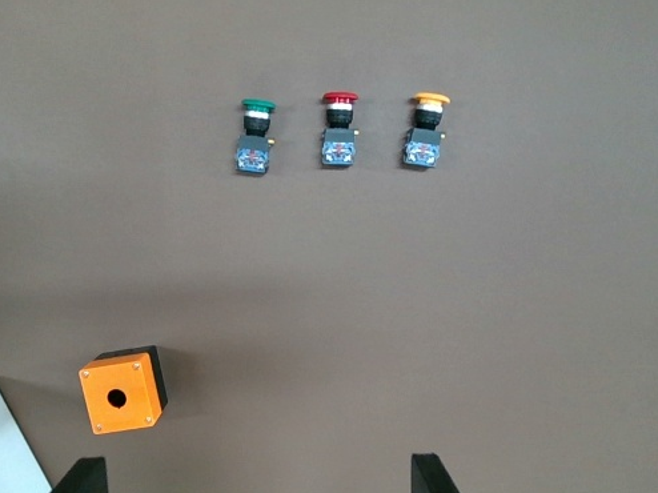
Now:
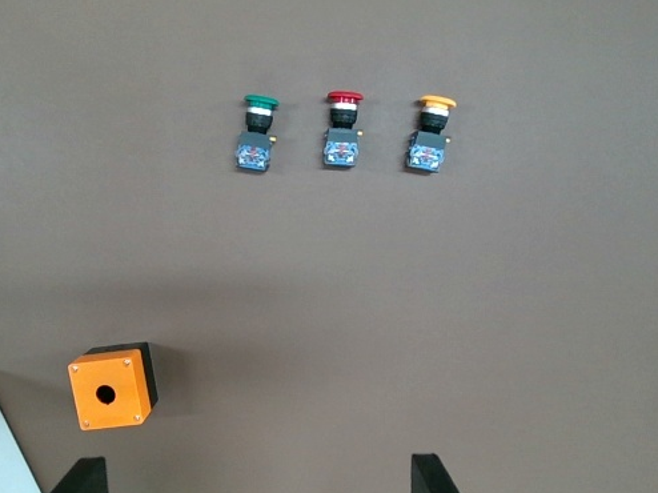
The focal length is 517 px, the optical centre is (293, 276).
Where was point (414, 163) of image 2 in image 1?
[411, 159]
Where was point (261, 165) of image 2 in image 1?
[261, 168]
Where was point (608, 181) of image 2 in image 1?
[602, 170]
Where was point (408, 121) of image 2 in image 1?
[403, 119]
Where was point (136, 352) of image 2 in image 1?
[145, 356]
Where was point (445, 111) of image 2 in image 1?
[439, 107]
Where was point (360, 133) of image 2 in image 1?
[356, 133]
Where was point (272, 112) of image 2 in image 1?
[269, 115]
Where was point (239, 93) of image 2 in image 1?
[236, 98]
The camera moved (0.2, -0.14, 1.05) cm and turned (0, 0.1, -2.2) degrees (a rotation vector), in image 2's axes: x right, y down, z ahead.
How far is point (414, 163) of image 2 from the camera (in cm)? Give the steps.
Match in image 1: (411, 159)
Lens distortion: small
With the camera's turn undone = (411, 159) rotated by (0, -0.1, 2.2) degrees = (414, 164)
Disparity in y = 164 - 163 = 1 px, too small to triangulate
Estimated depth: about 55.6 cm
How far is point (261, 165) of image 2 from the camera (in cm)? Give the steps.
Match in image 1: (261, 168)
Lens distortion: small
With the camera's turn undone = (261, 168) rotated by (0, -0.1, 2.2) degrees = (264, 167)
Disparity in x = 264 - 261 = 3 px, too small to triangulate
Estimated depth: about 55.7 cm
